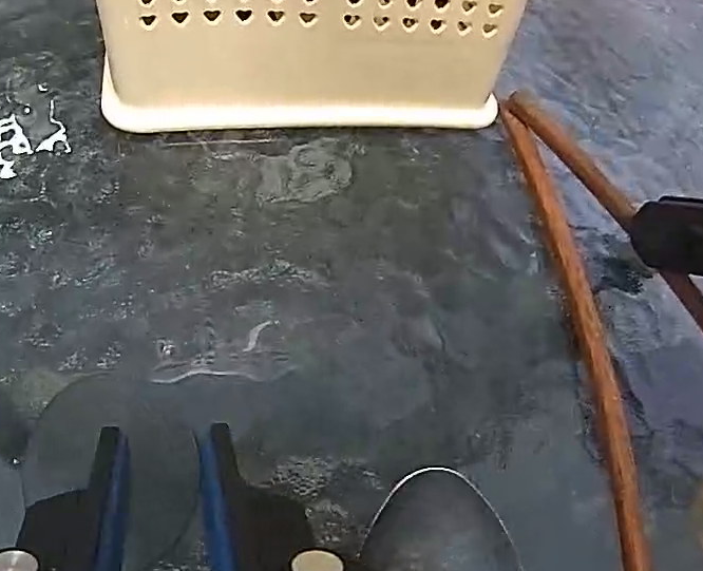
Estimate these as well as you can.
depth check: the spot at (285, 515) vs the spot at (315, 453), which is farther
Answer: the spot at (315, 453)
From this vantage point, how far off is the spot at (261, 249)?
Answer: 17.0 cm
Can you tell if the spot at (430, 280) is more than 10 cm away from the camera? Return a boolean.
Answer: true
